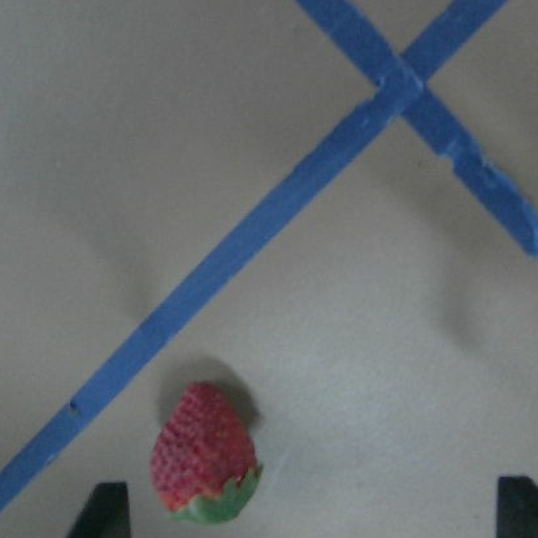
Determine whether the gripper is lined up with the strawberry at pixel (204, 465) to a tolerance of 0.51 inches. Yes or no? no
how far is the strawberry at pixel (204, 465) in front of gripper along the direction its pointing 0.006 meters more.
